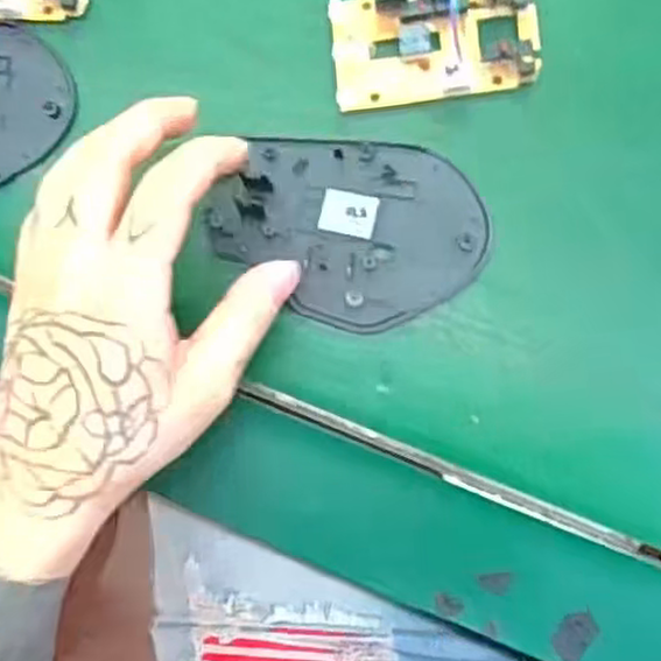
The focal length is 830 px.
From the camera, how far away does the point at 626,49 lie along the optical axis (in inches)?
13.58

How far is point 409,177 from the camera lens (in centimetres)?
33.7

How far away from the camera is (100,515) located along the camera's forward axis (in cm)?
27.5

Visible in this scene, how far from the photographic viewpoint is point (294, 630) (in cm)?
46.9

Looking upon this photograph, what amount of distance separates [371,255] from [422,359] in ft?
0.150

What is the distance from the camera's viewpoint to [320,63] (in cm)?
34.6

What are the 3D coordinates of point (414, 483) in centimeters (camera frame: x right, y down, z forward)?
(3.3, 6.2, 33.4)

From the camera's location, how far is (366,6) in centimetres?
34.4

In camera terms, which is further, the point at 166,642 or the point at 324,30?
the point at 166,642

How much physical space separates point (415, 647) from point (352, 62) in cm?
31.7

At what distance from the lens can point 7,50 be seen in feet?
1.168

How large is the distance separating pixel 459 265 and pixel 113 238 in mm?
137

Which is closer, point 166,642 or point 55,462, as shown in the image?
point 55,462

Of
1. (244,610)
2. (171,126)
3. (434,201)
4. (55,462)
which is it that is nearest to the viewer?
(55,462)

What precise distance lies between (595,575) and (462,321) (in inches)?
4.30

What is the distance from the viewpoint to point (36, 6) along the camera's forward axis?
354 mm

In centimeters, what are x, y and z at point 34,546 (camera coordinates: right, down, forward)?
(-9.9, 7.2, 26.7)

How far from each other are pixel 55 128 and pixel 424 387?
0.190 meters

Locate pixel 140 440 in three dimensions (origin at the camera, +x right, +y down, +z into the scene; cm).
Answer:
(-6.4, 3.7, 27.2)

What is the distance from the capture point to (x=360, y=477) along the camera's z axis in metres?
0.337

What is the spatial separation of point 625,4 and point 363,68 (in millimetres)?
105

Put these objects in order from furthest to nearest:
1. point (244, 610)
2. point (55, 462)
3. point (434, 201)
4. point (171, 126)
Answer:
point (244, 610) > point (434, 201) > point (171, 126) > point (55, 462)
